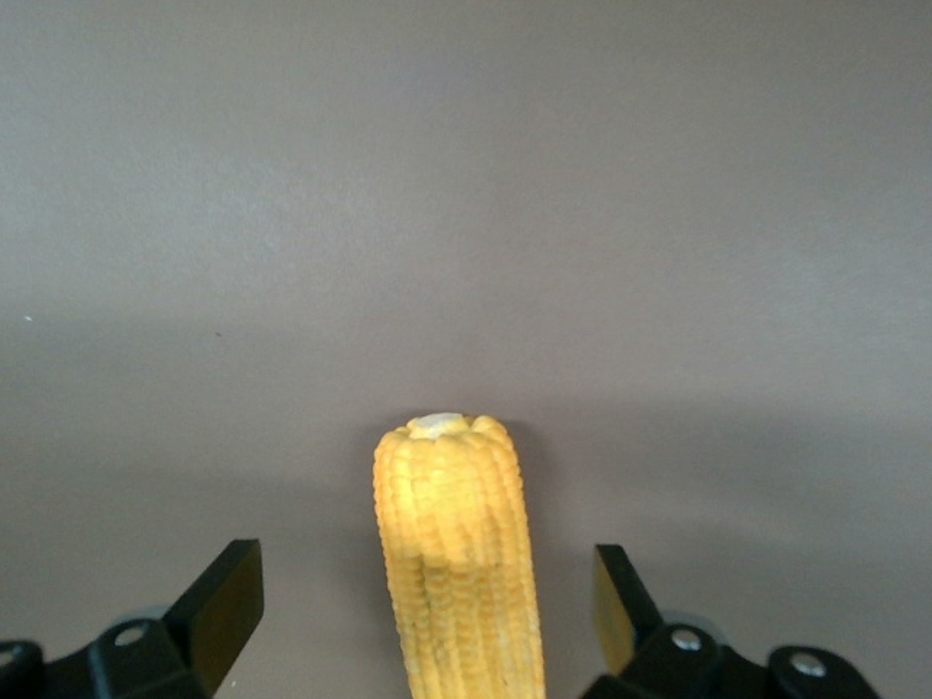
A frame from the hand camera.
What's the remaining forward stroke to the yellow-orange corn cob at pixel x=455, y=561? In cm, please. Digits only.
1.4
